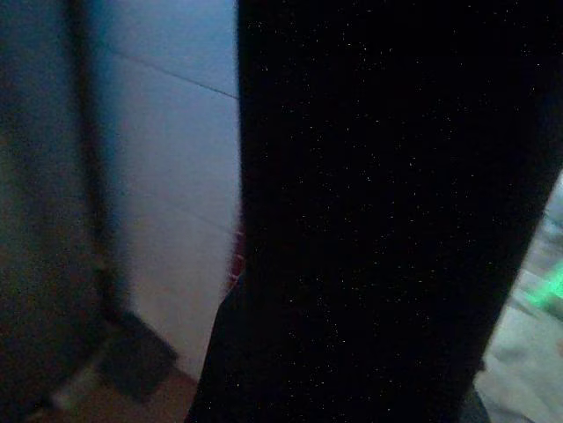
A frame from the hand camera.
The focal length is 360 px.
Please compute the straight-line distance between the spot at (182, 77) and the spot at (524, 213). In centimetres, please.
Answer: 54.3 centimetres
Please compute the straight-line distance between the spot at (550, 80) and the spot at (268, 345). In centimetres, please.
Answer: 5.3 centimetres
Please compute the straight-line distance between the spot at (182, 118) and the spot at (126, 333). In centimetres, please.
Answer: 55.8 centimetres
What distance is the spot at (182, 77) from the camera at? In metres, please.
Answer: 0.524 metres
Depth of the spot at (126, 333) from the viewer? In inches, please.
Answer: 32.8 inches
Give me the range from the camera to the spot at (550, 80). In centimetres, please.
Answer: 3.9 centimetres
